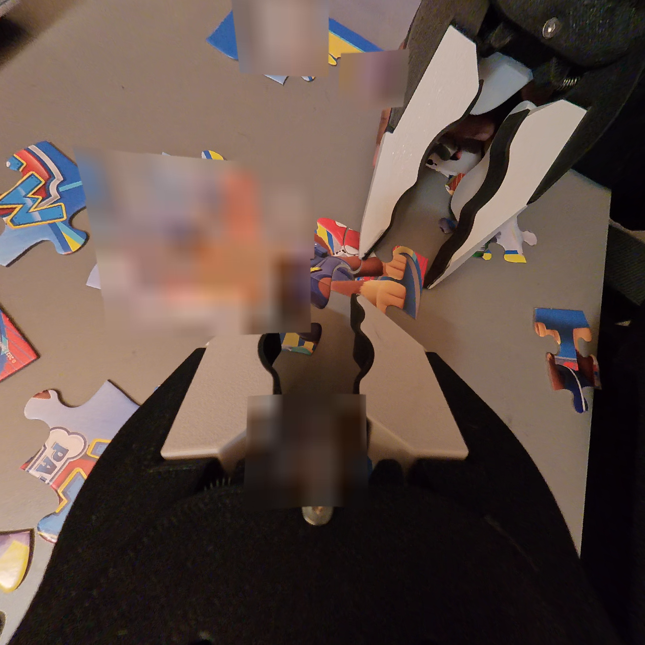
distance camera to the spot at (216, 389) = 3.1 inches.
the spot at (191, 67) distance to camera = 7.0 inches.
nearest pick (the spot at (211, 60), the spot at (130, 443)) = The spot at (130, 443).
the spot at (29, 40)/the spot at (234, 587) closer to camera = The spot at (234, 587).
the spot at (177, 456) camera range = 2.5 inches.
